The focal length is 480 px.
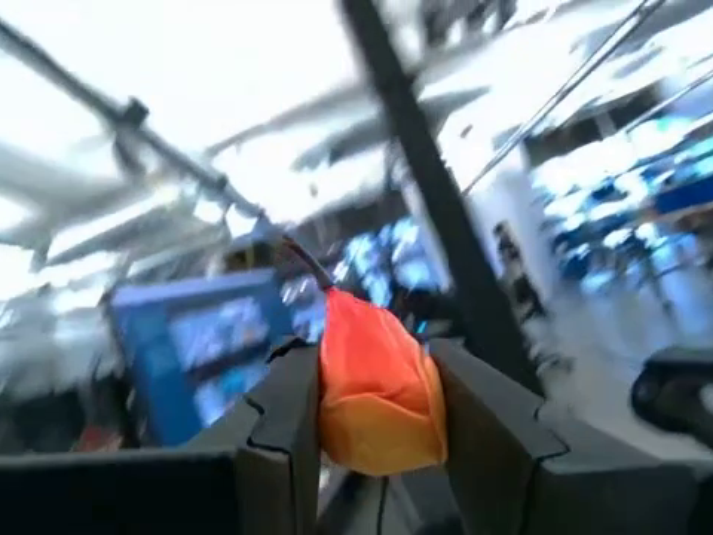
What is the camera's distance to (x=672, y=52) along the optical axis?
4.047m

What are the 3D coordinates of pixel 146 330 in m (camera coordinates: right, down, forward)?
(-0.420, 0.126, 0.936)

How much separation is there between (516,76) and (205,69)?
2560 mm

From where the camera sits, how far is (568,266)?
15.147 ft

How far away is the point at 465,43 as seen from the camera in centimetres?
359.5

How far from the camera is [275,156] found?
391.0cm

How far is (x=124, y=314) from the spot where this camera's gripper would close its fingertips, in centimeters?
91.7

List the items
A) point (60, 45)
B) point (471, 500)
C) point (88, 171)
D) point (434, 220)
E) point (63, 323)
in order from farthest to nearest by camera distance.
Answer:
1. point (63, 323)
2. point (88, 171)
3. point (60, 45)
4. point (434, 220)
5. point (471, 500)

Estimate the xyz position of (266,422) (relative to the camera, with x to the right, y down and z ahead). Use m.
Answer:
(-0.013, 0.022, 0.067)

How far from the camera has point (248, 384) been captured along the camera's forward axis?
1.143 m

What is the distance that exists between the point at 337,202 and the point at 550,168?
2051 millimetres

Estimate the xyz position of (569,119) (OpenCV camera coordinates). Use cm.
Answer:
(193.7, -134.8, 447.6)

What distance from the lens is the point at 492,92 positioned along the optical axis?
410.5 cm

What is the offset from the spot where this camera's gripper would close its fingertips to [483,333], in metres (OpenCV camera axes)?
(0.107, 0.038, 0.322)

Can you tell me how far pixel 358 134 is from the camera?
3932 millimetres

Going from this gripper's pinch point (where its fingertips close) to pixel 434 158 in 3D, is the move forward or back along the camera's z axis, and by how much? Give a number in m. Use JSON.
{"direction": "forward", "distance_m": 0.336}

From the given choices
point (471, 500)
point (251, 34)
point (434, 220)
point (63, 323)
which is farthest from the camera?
point (63, 323)

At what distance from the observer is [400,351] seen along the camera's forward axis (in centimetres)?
9.4

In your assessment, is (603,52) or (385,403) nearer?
(385,403)

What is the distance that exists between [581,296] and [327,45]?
326.5cm

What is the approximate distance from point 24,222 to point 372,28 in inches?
164.97

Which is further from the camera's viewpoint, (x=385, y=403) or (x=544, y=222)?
(x=544, y=222)

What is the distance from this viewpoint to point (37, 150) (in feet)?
9.816

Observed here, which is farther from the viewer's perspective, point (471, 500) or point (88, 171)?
point (88, 171)

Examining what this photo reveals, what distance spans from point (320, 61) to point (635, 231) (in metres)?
3.146

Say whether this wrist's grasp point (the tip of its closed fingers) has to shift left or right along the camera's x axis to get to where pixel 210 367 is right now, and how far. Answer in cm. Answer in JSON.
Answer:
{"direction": "left", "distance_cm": 33.1}

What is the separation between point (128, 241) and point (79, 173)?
90.7 centimetres
